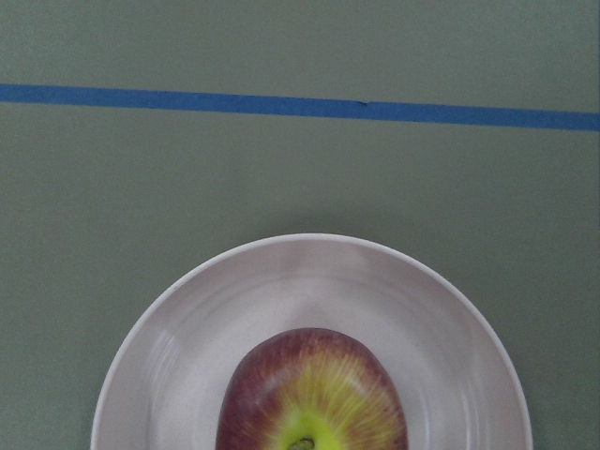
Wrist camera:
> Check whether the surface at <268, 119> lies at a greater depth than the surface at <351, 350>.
yes
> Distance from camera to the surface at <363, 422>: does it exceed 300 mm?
no
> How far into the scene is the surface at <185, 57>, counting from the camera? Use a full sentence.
The camera sees the surface at <185, 57> at a depth of 235 mm.
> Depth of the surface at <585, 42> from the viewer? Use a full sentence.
The z-distance from the camera to the surface at <585, 42> is 237 mm.
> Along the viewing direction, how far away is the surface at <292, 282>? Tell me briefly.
The scene depth at the surface at <292, 282> is 219 mm.
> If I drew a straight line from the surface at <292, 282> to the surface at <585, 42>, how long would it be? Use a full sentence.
The real-world distance between the surface at <292, 282> and the surface at <585, 42> is approximately 207 mm.
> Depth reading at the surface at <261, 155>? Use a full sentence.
In this image, the depth of the surface at <261, 155> is roughly 233 mm.
